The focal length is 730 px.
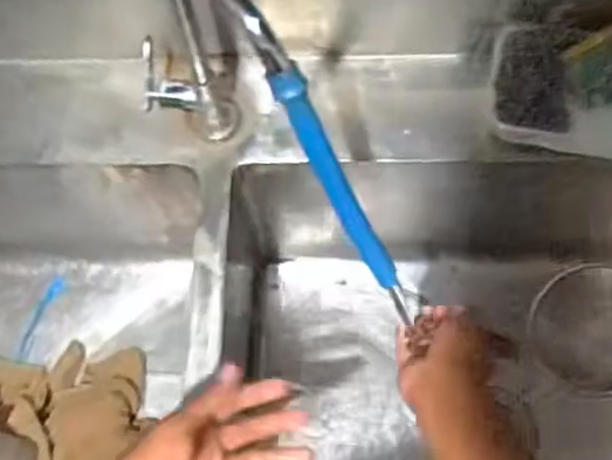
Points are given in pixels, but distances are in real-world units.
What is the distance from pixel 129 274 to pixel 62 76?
31.8cm

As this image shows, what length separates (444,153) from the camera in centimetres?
72.6

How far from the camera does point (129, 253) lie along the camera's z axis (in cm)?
101.0

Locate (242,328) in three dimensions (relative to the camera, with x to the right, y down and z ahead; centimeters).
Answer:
(-7.7, 11.9, 88.5)

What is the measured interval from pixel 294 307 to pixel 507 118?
39.4 centimetres

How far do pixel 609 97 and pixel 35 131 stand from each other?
56.3 cm

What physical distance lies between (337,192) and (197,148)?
23.5 centimetres

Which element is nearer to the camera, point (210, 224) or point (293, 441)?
point (210, 224)

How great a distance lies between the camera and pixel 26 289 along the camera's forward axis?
0.966 m

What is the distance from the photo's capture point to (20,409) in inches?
34.34

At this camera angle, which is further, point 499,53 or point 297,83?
point 499,53

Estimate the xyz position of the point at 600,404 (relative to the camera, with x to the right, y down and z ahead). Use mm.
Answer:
(354, 209, 880)

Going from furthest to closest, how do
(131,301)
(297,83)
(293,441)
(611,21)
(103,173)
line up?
(131,301)
(293,441)
(103,173)
(611,21)
(297,83)

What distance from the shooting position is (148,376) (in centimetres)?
96.5

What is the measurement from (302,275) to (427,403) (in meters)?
0.427

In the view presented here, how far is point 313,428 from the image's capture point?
894mm

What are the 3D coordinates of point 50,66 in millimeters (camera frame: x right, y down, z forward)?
(-265, -170, 757)

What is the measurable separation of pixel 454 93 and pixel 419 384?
12.72 inches

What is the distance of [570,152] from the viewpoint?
27.52 inches

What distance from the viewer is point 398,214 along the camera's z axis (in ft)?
2.974

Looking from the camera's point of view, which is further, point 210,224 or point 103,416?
point 103,416

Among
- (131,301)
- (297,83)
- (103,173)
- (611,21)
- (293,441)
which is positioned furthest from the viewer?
(131,301)

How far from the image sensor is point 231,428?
57.0 cm
